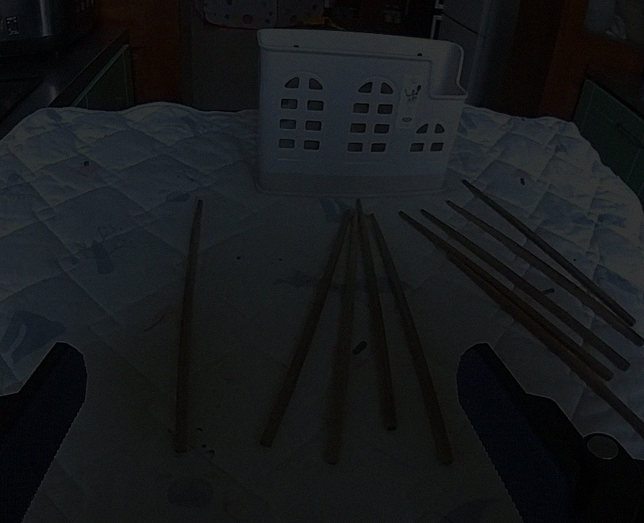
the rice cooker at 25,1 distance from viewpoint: 663 mm.
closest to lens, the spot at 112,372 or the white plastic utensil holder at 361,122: The spot at 112,372.
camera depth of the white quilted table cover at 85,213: 379 mm.
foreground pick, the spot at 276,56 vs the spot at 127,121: The spot at 276,56.
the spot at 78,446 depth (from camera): 224 mm.
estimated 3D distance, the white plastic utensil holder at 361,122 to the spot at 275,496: 303 mm.
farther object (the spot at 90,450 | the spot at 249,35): The spot at 249,35.
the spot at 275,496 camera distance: 224 mm.
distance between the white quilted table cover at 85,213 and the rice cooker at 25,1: 645 mm.
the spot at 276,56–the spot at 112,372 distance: 265 mm.
